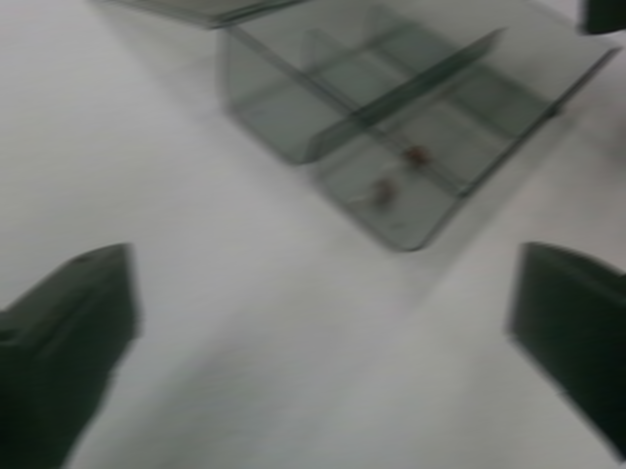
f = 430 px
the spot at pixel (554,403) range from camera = 15.9 centimetres
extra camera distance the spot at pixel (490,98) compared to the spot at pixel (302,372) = 11.7 centimetres
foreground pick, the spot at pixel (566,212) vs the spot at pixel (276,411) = The spot at pixel (276,411)
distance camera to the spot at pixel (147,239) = 15.8 centimetres
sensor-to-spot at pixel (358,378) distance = 14.7 centimetres
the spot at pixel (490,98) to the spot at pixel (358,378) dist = 19.4 centimetres
